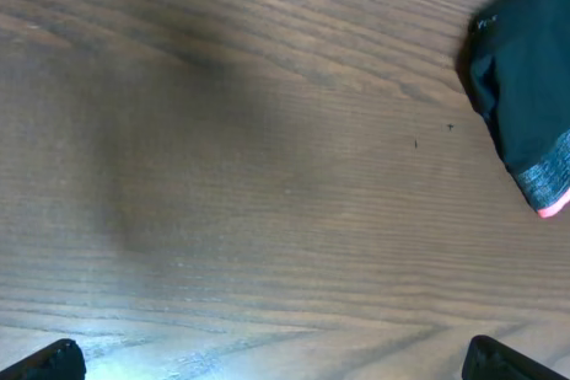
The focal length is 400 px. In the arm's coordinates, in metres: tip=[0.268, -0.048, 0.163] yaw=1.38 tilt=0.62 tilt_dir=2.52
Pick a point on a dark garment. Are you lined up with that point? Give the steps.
Dark garment: at (562, 46)
Going straight down, the gripper lands at: (185, 293)
Offset right in the image ≈ 0.294 m
Offset up in the image ≈ 0.200 m
Image right, in the arm's axes = (cos(yaw), sin(yaw)) = (cos(1.38), sin(1.38)) = (0.190, 0.982)
Image up, in the arm's axes = (-sin(yaw), cos(yaw)) = (-0.982, 0.190)
Move = offset right × image right + offset up × image up = 0.294 × (0.190, 0.982) + 0.200 × (-0.982, 0.190) = (-0.141, 0.327) m
New position = tip + move = (0.268, -0.048) + (-0.141, 0.327) = (0.127, 0.279) m
Distance to move = √((-0.141)² + 0.327²) = 0.356 m
Lined up (within 0.02 m)? 0.356 ≥ 0.02, so no
